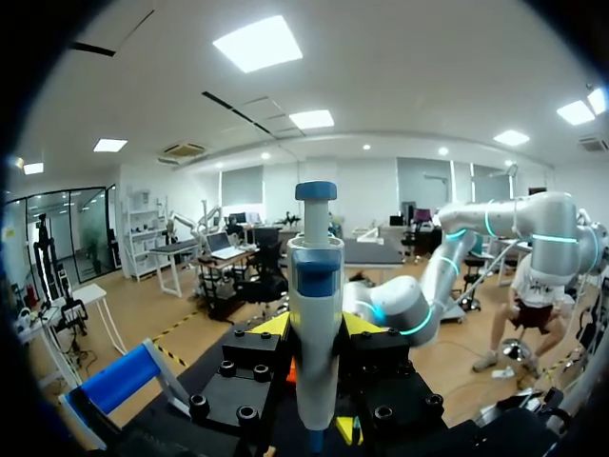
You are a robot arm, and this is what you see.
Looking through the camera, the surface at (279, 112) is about 245.2 cm away.
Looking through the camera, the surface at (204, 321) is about 201.8 cm away.
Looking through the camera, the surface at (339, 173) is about 503.2 cm away.
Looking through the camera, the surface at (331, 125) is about 290.8 cm away.
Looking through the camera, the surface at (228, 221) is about 539.3 cm away.
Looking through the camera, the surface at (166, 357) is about 126.5 cm away.
